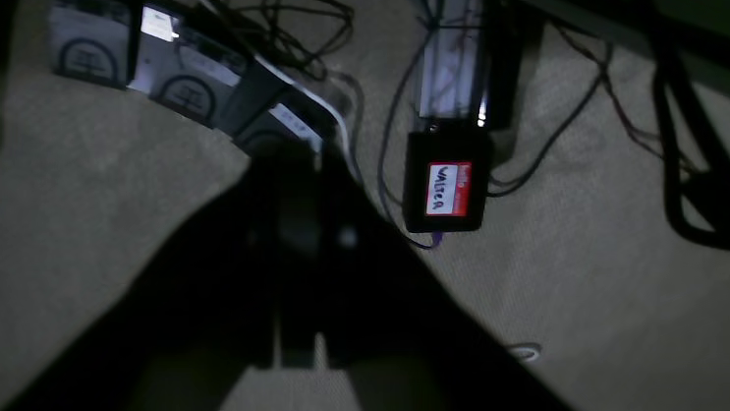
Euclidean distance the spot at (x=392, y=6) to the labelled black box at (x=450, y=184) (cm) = 22.2
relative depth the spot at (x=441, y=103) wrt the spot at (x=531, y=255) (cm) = -23.7
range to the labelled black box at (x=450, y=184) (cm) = 64.4
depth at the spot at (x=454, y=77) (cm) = 61.2
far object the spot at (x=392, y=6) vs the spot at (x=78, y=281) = spot at (x=78, y=281)
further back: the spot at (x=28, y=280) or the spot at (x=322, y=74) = spot at (x=28, y=280)
